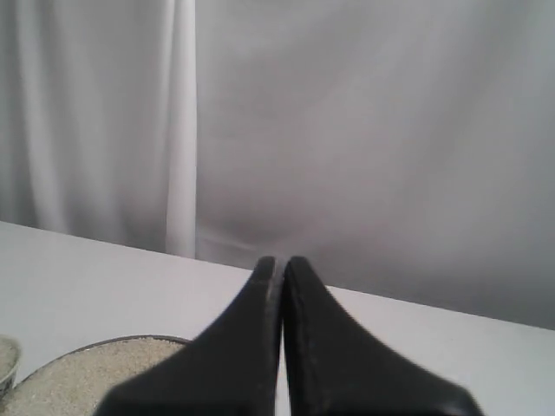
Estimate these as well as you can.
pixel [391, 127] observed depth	31 inches
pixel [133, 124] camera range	37 inches
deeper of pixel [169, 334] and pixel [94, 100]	pixel [94, 100]
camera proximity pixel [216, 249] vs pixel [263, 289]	pixel [263, 289]
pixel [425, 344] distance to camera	24 inches
